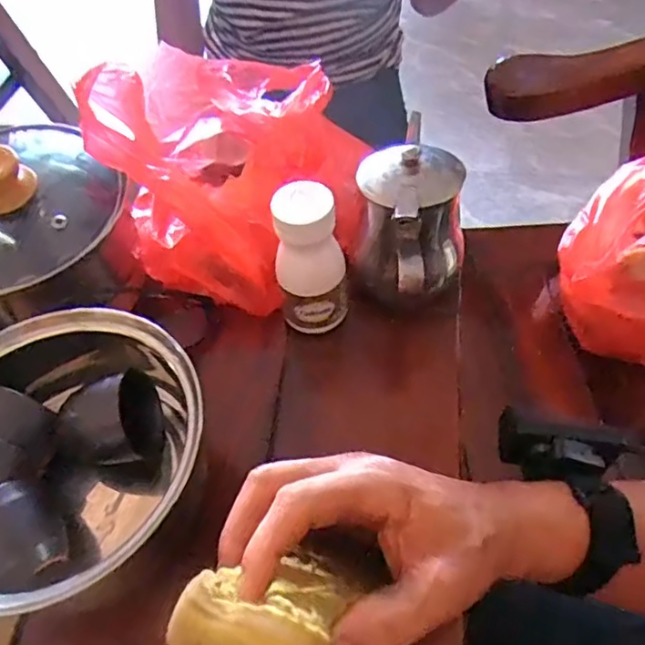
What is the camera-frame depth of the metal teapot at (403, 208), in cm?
41.2
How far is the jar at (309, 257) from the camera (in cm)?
41.0
